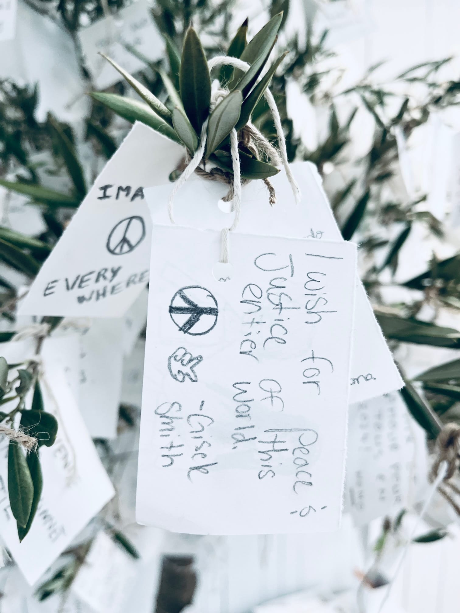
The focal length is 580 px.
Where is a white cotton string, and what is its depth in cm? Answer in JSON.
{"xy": [235, 197], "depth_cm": 23.7}
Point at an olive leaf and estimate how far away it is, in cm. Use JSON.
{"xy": [195, 81], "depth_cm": 23.0}
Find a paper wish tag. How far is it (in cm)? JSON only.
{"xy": [244, 385], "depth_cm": 24.3}
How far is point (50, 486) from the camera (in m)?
0.313
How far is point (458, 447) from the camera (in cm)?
33.9
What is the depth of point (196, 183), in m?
0.258
